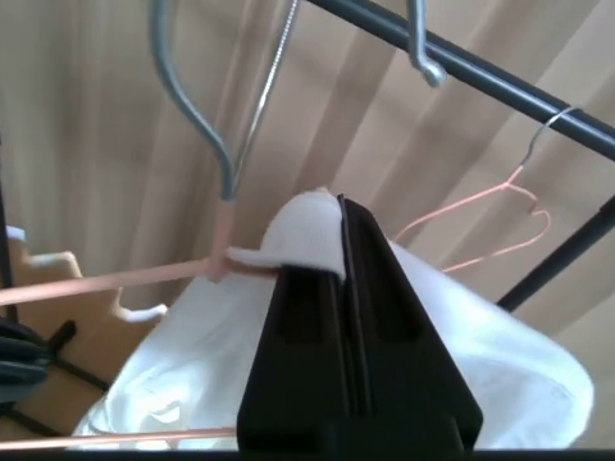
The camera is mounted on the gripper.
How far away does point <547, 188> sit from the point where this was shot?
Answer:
25.3 in
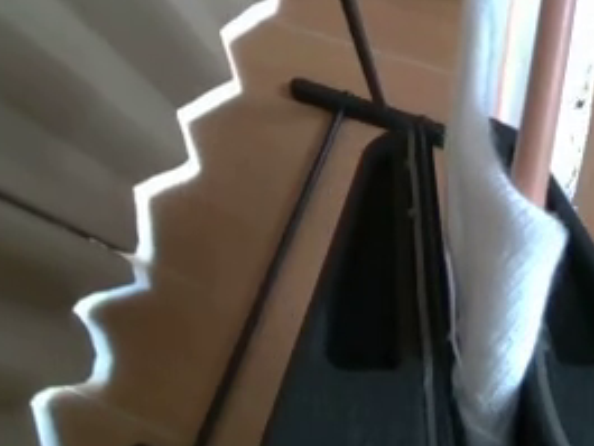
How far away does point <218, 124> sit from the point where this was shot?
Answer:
59.0 in
